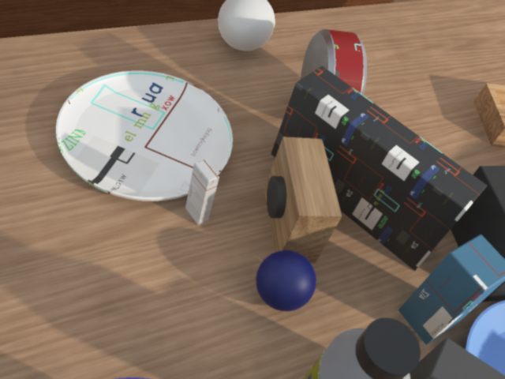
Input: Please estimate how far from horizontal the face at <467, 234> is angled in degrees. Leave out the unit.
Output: 90
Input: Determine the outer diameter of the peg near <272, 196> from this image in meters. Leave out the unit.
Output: 0.03
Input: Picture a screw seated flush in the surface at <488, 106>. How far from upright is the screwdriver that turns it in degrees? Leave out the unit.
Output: 90
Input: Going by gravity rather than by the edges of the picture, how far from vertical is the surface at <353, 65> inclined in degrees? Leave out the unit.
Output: 57
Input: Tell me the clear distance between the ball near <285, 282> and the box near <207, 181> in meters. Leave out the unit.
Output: 0.06
